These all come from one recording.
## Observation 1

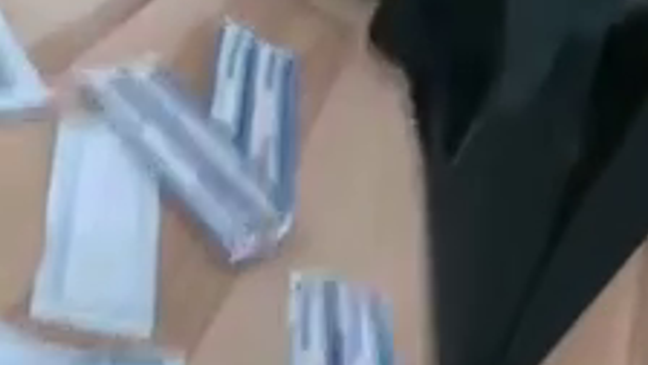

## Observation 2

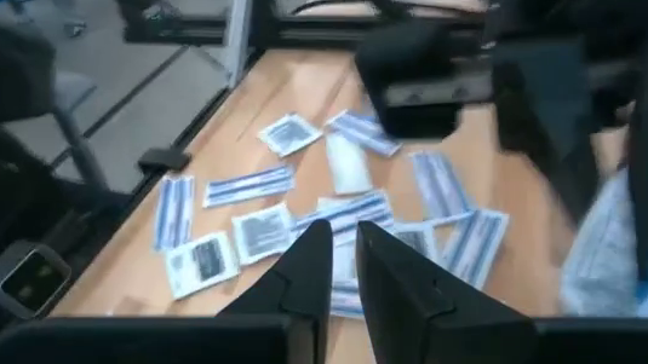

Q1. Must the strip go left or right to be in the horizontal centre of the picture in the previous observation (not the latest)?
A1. right

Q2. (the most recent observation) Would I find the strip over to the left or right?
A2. right

